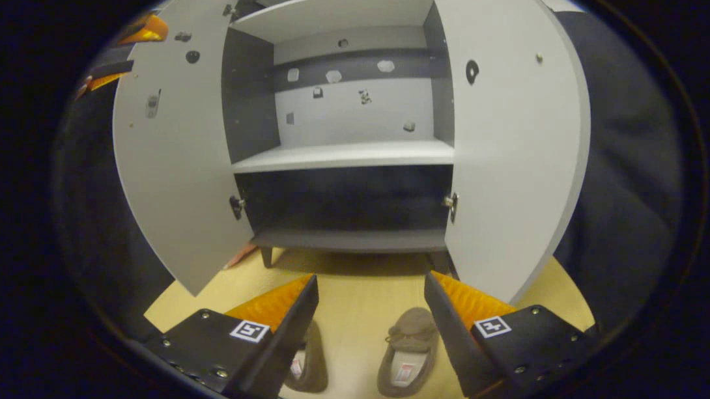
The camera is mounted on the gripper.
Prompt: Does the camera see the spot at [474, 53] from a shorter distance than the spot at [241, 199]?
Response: Yep.

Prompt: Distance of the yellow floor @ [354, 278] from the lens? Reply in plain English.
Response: Somewhere near 48.8cm.

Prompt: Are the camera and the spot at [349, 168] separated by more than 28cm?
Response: Yep.

